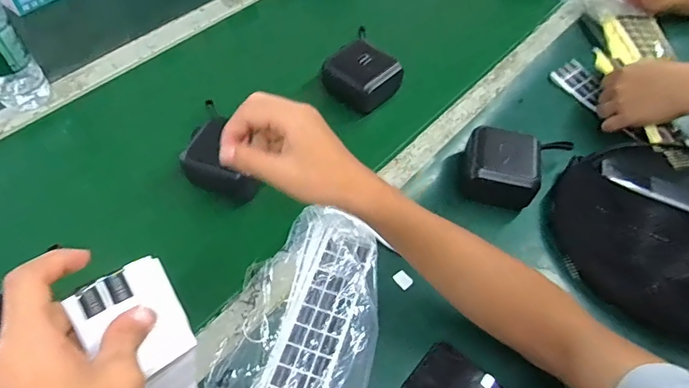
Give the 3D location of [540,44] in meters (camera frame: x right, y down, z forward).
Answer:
(0.330, -0.250, 0.784)

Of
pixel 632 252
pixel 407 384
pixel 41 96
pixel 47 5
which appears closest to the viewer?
pixel 407 384

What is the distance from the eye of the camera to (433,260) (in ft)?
1.311

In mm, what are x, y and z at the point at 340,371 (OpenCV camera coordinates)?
(-4, 168, 417)

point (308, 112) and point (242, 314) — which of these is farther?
point (242, 314)

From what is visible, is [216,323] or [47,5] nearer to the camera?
[216,323]

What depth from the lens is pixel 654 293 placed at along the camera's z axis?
48.3 centimetres

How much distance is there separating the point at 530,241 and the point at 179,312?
43.5cm

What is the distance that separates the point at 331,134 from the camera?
1.278 feet

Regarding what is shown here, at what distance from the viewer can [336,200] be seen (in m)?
0.377

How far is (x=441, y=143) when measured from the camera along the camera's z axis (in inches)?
25.10

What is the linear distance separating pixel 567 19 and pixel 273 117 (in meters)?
0.695

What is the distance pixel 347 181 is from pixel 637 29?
0.700 m

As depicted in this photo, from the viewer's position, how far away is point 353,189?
0.378 m

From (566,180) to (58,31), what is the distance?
0.845 metres

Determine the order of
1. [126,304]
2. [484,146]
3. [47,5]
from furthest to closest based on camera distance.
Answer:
[47,5], [484,146], [126,304]

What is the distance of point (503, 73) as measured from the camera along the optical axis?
743 millimetres

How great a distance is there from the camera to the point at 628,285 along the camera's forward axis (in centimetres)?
49.0

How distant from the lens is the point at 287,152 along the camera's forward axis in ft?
1.205

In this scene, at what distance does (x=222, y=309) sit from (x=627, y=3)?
0.832 meters

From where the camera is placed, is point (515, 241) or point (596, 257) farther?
point (515, 241)

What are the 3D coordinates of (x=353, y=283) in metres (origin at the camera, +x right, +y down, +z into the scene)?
(0.009, 0.097, 0.480)

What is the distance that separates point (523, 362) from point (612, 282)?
15.2 cm
